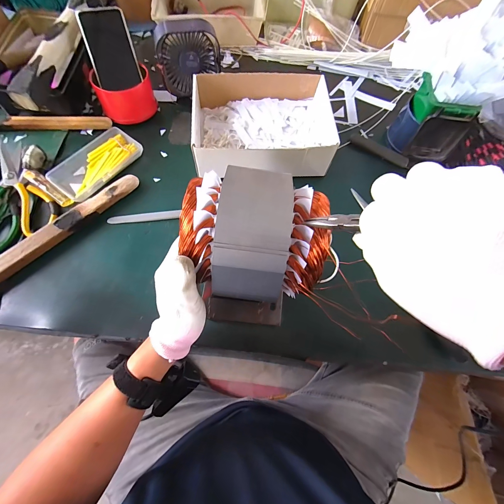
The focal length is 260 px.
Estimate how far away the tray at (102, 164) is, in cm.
47.1
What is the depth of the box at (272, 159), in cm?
48.2
